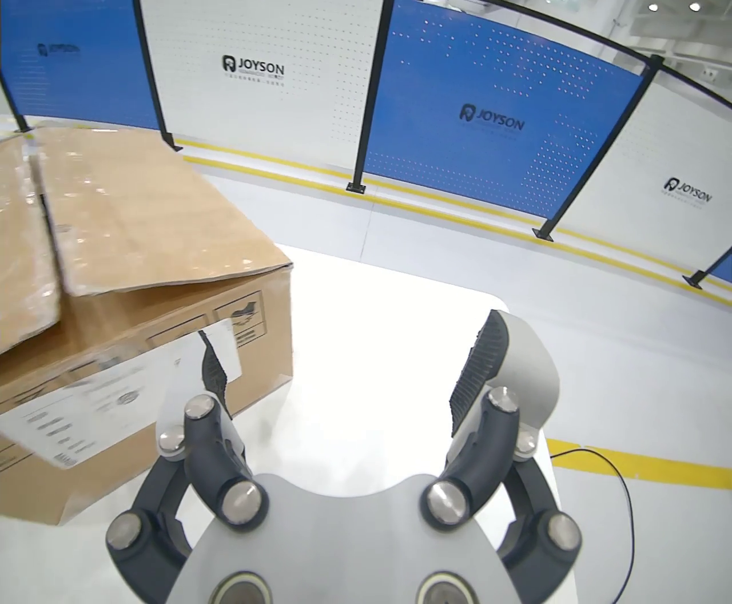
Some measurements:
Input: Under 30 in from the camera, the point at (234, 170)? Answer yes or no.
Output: no
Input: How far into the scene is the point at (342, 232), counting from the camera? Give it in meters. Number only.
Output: 1.606
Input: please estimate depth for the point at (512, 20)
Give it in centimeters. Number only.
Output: 128.2
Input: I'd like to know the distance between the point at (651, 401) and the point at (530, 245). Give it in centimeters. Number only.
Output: 114.6
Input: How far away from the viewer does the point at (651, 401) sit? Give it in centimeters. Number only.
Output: 119.4
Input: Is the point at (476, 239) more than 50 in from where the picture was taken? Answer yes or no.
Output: yes
